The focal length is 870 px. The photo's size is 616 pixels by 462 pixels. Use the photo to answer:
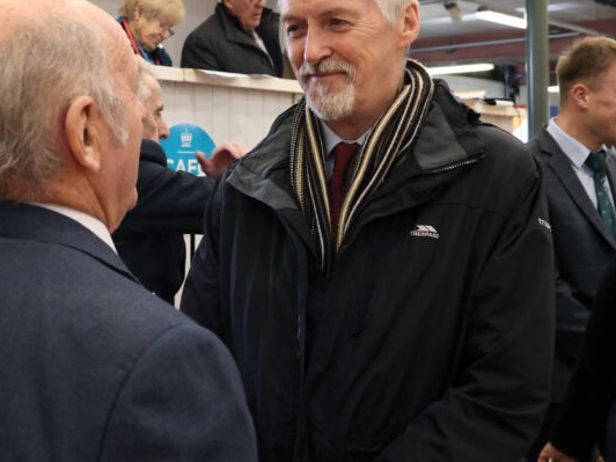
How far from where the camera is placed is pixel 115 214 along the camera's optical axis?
40.8 inches

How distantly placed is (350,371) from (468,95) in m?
4.79

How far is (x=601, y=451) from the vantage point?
92.9 inches

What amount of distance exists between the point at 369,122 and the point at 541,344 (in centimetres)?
52

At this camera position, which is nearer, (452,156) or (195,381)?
(195,381)

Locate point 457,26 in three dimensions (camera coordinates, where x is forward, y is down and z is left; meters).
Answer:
(16.04, -3.68, -2.66)

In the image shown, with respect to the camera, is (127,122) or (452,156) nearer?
(127,122)

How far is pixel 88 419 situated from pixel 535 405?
95 centimetres

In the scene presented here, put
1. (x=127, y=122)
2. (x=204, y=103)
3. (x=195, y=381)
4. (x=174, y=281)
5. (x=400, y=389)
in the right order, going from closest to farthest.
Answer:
(x=195, y=381), (x=127, y=122), (x=400, y=389), (x=174, y=281), (x=204, y=103)

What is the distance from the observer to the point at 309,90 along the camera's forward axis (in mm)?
1681

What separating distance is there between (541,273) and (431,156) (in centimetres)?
28

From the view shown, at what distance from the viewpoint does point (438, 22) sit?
1576 centimetres

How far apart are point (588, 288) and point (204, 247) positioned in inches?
65.6

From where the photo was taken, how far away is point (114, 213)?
1.03 m

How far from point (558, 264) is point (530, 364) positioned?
1622 mm

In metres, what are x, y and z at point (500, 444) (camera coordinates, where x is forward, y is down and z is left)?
(1.51, 0.36, -0.32)

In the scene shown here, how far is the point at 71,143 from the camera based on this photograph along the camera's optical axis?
924 mm

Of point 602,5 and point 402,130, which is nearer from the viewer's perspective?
point 402,130

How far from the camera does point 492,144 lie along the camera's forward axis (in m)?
1.61

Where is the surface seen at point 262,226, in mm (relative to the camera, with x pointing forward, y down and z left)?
(1670, -9, 88)

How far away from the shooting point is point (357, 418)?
1536 mm

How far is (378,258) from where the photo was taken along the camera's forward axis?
1.56 metres

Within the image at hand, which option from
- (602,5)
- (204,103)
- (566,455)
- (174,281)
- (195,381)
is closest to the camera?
(195,381)
